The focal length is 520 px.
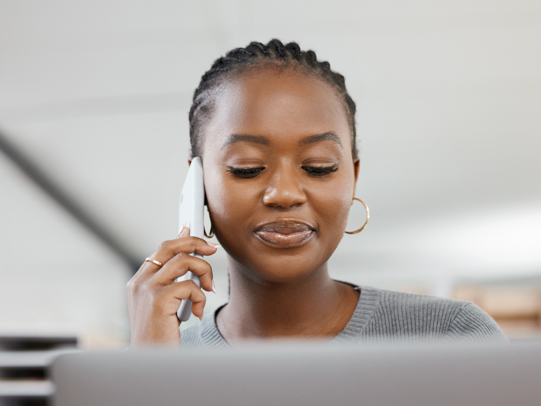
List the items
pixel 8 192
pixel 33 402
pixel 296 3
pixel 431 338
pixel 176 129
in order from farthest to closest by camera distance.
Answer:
1. pixel 8 192
2. pixel 176 129
3. pixel 33 402
4. pixel 296 3
5. pixel 431 338

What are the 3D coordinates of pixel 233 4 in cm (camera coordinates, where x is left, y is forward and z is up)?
(18, 262, 99)

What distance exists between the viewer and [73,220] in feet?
20.3

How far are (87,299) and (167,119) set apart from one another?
393 cm

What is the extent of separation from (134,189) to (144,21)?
8.96 feet

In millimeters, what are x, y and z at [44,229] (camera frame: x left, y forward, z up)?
(2350, 5510, -272)

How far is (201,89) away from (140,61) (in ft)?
6.77

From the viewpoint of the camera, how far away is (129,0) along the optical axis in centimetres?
256

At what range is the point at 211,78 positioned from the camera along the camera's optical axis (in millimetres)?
1106

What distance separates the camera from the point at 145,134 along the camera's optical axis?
3994 millimetres

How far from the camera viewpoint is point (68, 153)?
4.38 m

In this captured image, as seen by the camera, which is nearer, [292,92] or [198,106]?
[292,92]

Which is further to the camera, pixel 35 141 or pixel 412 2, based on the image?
pixel 35 141

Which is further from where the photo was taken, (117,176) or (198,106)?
(117,176)

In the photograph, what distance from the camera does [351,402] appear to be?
0.33m

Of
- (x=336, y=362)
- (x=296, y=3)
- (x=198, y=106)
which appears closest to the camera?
(x=336, y=362)

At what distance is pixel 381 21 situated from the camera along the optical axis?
8.99ft

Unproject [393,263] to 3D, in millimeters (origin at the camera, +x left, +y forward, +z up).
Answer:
(-2175, 9206, -1077)

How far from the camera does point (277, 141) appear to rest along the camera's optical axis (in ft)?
2.99

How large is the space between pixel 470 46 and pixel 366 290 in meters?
2.38

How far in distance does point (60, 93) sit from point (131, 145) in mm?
860

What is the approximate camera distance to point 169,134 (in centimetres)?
397

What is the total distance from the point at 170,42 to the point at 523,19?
74.6 inches
